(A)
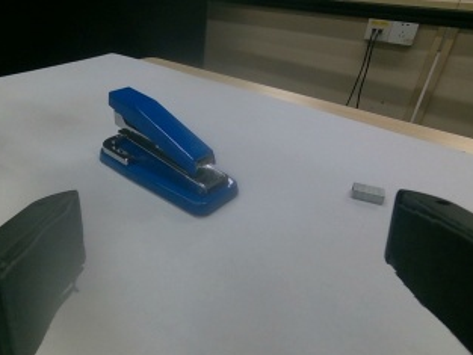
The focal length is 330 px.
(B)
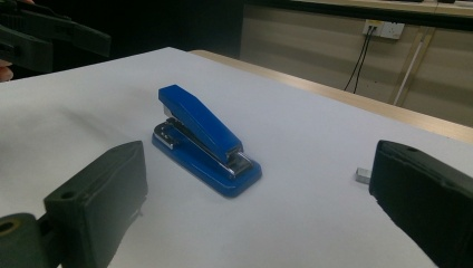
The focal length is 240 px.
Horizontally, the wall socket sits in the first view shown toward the right.
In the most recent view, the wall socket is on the right.
